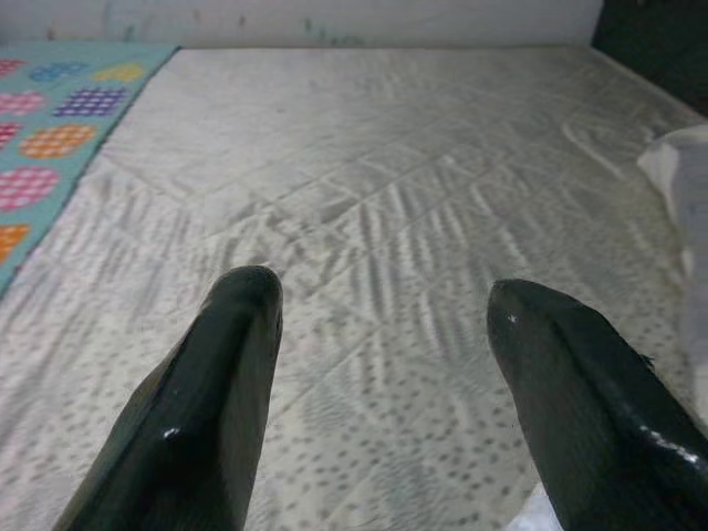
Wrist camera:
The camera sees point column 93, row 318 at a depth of 21 in.
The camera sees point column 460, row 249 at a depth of 25 in.
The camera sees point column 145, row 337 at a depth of 20 in.
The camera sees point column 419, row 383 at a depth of 18 in.
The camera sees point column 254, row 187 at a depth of 29 in.
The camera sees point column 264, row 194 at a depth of 28 in.
